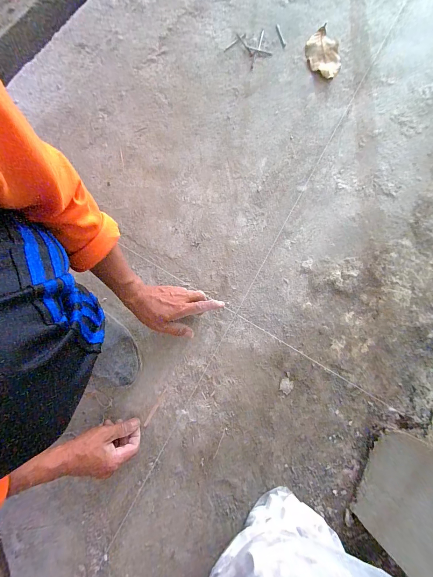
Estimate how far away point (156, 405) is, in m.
0.53
